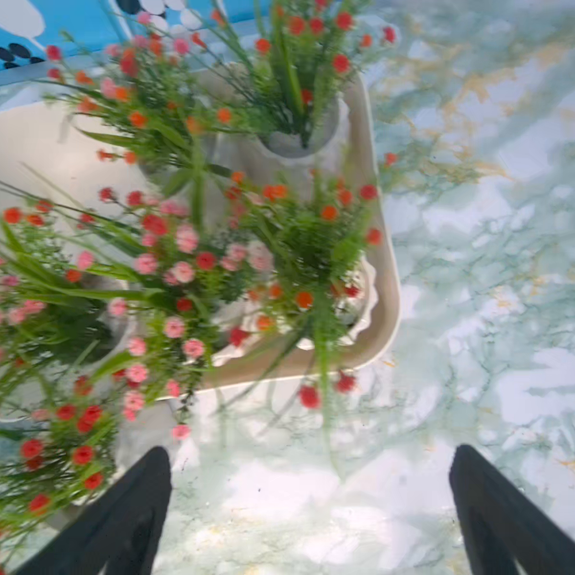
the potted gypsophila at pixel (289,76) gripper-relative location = 1.0 centimeters left, 10.5 centimeters up, 17.5 centimeters forward
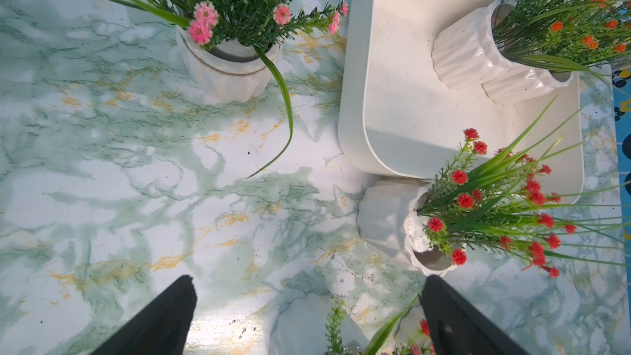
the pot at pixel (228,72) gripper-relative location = 6.0 centimeters left, 5.8 centimeters up, 13.3 centimeters forward
